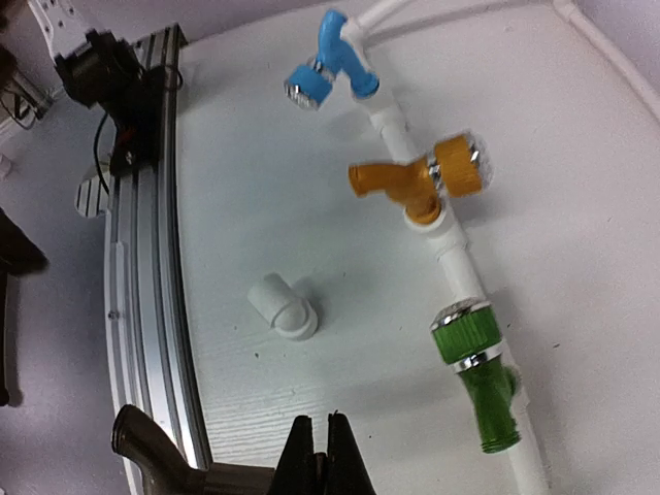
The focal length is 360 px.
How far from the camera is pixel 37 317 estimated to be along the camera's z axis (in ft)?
1.15

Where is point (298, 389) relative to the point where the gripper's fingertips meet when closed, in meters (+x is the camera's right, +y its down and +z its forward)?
(-0.023, 0.072, 0.201)

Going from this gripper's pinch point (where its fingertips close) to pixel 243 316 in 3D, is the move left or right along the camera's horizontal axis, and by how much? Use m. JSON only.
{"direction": "left", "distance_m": 0.076}

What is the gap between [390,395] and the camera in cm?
28.2

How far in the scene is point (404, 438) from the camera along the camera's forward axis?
26.6 centimetres

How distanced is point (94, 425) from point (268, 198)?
1.031 ft

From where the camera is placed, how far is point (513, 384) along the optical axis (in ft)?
0.69

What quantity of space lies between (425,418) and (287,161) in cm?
29.2

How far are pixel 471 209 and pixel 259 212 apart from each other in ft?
0.71

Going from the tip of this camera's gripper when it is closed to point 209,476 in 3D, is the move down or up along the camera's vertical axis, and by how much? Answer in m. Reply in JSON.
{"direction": "down", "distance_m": 0.032}

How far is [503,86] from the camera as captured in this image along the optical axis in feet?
1.25

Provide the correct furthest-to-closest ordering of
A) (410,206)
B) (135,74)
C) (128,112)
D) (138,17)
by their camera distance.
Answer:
(138,17), (128,112), (135,74), (410,206)

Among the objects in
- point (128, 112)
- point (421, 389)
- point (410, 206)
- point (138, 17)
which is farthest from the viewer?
point (138, 17)

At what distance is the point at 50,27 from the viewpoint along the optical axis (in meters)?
0.25

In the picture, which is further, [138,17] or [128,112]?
[138,17]

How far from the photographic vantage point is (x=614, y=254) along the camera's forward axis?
28.8 centimetres

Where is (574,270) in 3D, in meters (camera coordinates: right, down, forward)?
(0.251, 0.022, 0.291)

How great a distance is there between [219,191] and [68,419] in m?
0.32

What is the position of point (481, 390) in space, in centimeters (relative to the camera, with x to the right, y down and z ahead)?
(8.3, 7.4, 16.4)

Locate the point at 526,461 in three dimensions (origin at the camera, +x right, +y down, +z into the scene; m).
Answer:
(0.166, 0.173, 0.220)

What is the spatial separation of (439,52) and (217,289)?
0.41 meters

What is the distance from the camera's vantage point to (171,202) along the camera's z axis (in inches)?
14.95

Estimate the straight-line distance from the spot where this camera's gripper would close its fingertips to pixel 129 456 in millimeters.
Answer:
73

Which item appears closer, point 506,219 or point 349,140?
point 506,219

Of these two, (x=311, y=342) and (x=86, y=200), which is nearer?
(x=311, y=342)

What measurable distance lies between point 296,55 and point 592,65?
449 millimetres

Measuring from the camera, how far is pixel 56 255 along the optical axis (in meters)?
0.38
